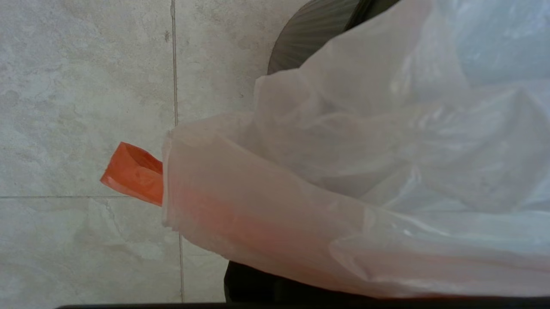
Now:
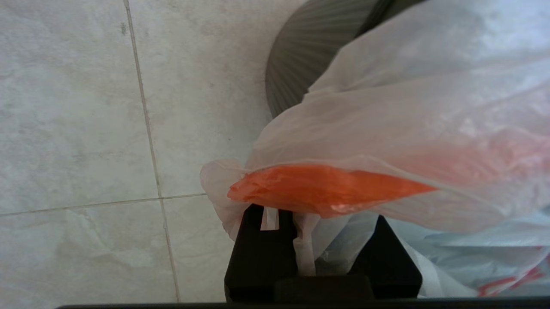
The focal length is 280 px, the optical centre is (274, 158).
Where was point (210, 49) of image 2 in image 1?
[244, 63]
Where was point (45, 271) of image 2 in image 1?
[62, 254]
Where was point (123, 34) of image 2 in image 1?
[165, 41]
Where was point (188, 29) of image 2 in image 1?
[226, 42]
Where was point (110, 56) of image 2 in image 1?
[150, 60]
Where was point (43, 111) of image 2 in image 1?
[81, 105]
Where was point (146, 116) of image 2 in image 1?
[176, 118]
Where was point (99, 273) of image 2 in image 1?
[111, 261]
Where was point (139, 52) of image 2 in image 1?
[178, 58]
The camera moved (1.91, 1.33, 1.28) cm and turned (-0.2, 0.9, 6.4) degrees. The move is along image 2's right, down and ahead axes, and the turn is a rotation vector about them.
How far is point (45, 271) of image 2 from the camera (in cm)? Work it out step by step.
In image 1: (62, 254)
Lens distortion: small
Corrected for the turn = (62, 254) rotated by (0.2, -0.9, -6.4) degrees = (67, 278)
Disparity in x = 67 - 45 = 22 px
Pixels from centre = 67 - 274 = -207 px
Depth = (focal length · move right - pixels from centre · move ahead) / disparity = (280 · 1.91 - (-207) · 1.28) / 22 = (534.8 - (-264.96)) / 22 = 799.76 / 22 = 36.4 cm
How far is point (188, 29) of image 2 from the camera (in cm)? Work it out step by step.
In image 1: (226, 42)
Lens distortion: small
Corrected for the turn = (226, 42) rotated by (0.2, -0.9, -6.4) degrees = (209, 47)
Disparity in x = 209 - 188 = 21 px
Pixels from centre = 209 - 274 = -65 px
Depth = (focal length · move right - pixels from centre · move ahead) / disparity = (280 · 1.91 - (-65) · 1.28) / 21 = (534.8 - (-83.2)) / 21 = 618 / 21 = 29.4 cm
